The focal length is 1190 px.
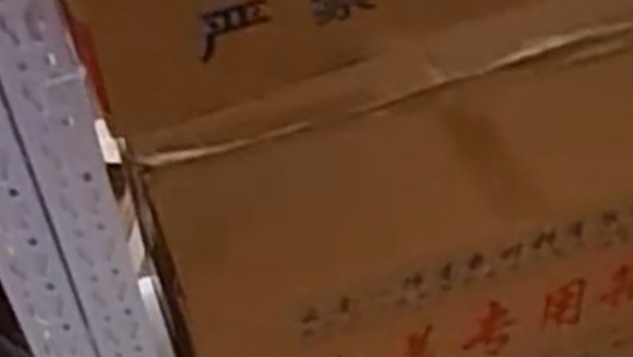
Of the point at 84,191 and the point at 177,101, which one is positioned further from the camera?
the point at 84,191

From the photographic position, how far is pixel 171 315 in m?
1.08

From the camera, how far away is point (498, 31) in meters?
1.26

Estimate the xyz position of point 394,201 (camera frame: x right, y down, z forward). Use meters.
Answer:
(0.075, 0.022, 1.146)

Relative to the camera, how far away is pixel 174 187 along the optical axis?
116.6 centimetres

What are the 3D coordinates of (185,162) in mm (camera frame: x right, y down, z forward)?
(-133, -16, 1208)

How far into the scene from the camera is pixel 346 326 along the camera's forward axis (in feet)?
3.72

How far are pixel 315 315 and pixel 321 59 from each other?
385mm

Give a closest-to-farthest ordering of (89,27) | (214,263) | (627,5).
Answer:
(89,27) → (214,263) → (627,5)

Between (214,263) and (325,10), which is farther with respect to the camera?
(214,263)

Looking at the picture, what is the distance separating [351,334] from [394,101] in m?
0.25

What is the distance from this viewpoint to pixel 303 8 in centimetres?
74.6

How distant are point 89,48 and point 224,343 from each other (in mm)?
485

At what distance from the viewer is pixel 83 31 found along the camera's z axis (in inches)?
28.08

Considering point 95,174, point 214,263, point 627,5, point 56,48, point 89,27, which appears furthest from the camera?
point 627,5

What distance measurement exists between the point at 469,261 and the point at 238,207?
0.23 meters

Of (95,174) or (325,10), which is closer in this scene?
(325,10)

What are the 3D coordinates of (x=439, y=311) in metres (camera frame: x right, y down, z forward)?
(0.122, 0.132, 1.175)

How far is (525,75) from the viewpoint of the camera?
4.109ft

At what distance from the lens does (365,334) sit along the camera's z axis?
1.16 metres

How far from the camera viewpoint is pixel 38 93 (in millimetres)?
810

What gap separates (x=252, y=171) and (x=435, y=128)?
0.628ft

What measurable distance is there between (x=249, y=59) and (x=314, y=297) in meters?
0.40
